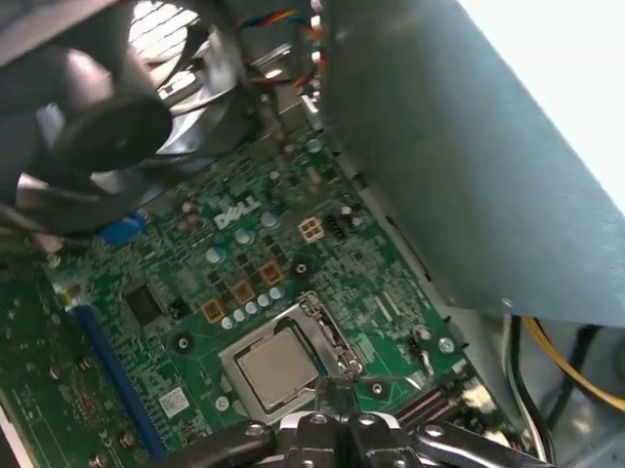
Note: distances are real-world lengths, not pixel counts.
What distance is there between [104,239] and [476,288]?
0.192 metres

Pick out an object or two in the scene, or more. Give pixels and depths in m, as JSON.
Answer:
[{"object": "cpu", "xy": [275, 369], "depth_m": 0.200}, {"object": "green motherboard", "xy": [196, 264], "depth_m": 0.214}, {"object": "case fan", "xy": [147, 108], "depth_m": 0.117}, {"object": "grey metal case wall", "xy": [459, 166], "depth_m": 0.120}]

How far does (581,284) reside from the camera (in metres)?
0.097

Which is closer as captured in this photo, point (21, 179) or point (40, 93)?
point (40, 93)

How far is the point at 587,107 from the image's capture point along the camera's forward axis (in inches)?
2.96

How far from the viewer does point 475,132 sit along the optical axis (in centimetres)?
10.2

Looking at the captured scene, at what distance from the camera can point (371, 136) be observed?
176 mm

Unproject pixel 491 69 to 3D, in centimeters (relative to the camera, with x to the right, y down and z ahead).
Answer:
(3.9, -3.7, 8.3)

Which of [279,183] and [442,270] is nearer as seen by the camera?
[442,270]

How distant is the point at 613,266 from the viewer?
0.083 metres

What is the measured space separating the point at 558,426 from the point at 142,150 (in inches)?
9.74

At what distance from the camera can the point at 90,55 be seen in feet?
0.311

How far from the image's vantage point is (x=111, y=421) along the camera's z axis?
0.582 ft

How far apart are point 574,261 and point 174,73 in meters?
0.125

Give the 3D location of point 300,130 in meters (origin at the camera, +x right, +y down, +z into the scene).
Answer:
(-0.006, -0.063, 0.225)

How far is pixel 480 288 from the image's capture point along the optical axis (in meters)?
0.161

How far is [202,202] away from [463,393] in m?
0.171

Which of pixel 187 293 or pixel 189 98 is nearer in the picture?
pixel 189 98
